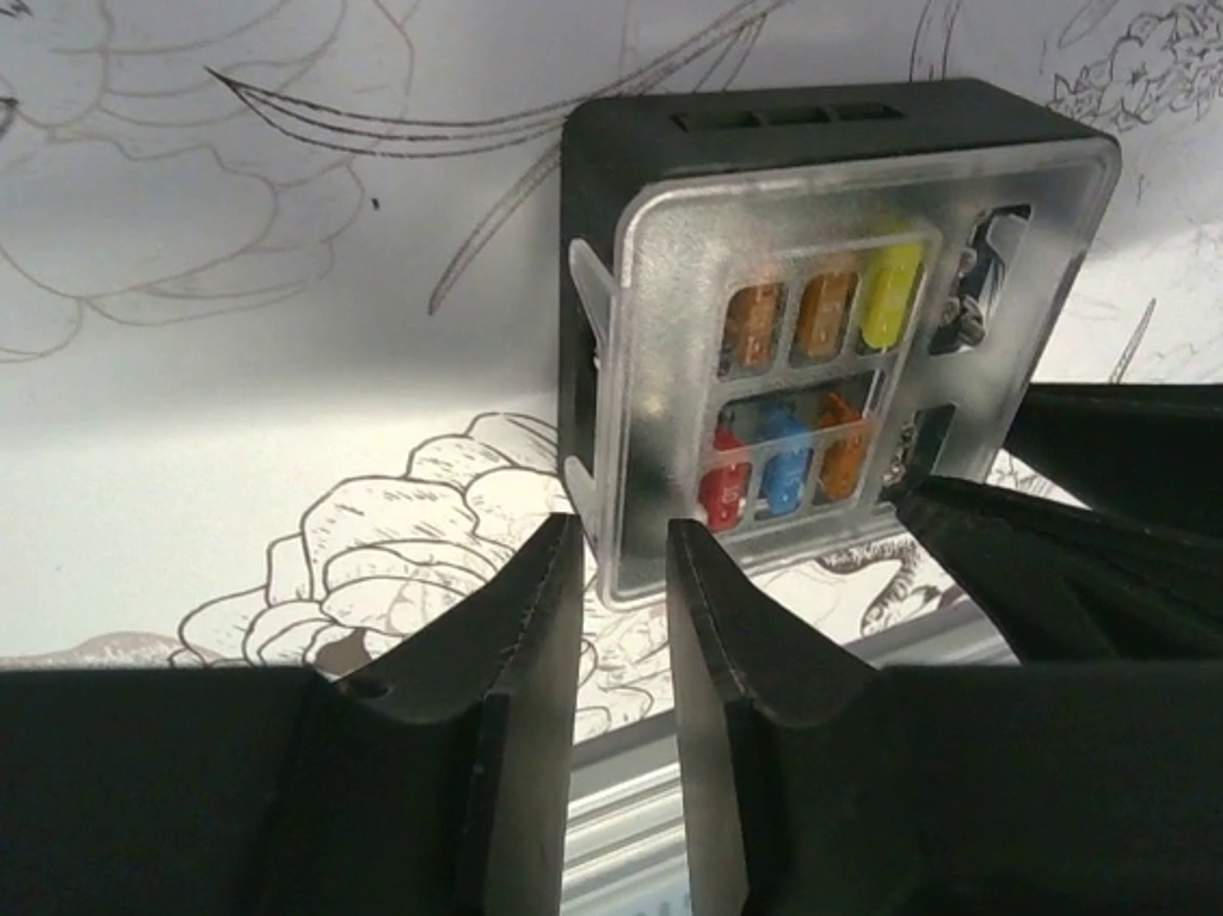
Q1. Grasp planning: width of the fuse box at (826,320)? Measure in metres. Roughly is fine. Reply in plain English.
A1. The true width of the fuse box at (826,320) is 0.09 m.

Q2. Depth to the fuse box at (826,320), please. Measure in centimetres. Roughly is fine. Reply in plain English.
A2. The depth of the fuse box at (826,320) is 13 cm.

